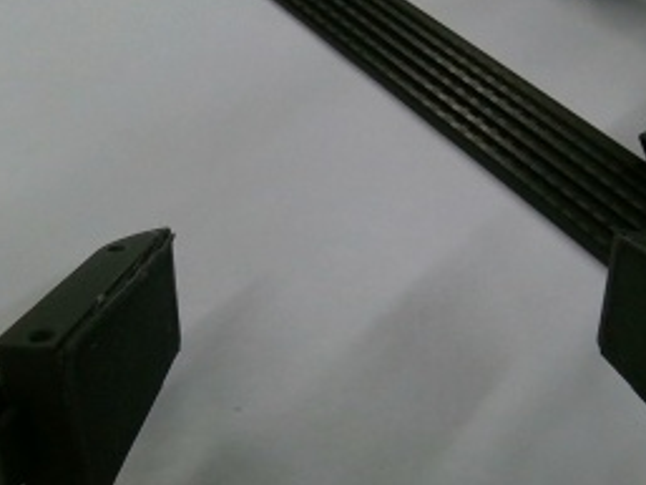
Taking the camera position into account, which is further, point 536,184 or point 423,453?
point 536,184

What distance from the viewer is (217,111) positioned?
144mm

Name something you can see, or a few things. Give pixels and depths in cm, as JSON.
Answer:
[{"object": "rods", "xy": [463, 89], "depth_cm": 15.4}]

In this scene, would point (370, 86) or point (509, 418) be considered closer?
point (509, 418)

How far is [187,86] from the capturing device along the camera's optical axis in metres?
0.147

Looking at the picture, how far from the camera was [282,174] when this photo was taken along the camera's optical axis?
0.137 metres

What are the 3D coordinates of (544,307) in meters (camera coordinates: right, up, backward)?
(0.052, -0.015, -0.127)

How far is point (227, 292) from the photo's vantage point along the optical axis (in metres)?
0.121

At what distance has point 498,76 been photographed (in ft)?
0.512

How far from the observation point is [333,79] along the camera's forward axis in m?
0.154

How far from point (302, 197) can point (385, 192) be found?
2.1 centimetres

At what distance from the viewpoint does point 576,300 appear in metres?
0.128

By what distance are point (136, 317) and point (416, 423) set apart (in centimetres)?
6.2

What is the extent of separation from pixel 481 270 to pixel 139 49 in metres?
0.110

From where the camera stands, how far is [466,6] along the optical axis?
0.175 m

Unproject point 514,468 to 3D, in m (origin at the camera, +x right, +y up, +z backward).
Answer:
(0.039, -0.046, -0.109)

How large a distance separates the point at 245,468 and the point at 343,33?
120 mm

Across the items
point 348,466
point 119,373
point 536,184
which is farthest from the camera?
point 536,184
